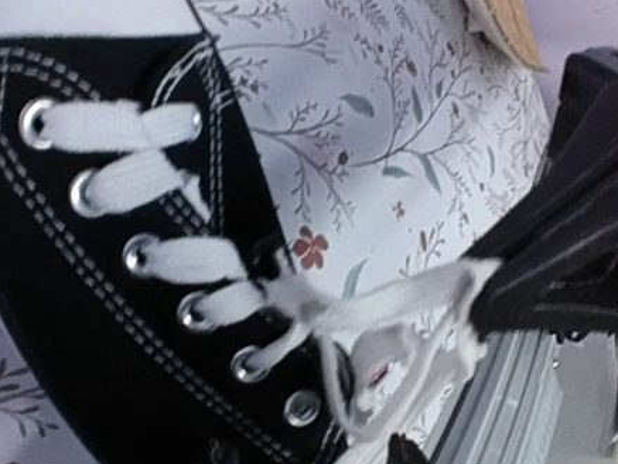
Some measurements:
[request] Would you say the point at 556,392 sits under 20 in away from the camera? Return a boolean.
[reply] true
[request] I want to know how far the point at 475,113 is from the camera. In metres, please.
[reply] Estimated at 0.346 m.
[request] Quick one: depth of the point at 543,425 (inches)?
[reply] Maybe 13.9 in.
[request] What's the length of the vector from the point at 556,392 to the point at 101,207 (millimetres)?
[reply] About 434 mm apart.
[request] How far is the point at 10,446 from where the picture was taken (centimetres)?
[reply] That's 9.5 cm.
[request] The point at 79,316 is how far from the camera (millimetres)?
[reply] I'd estimate 88 mm.
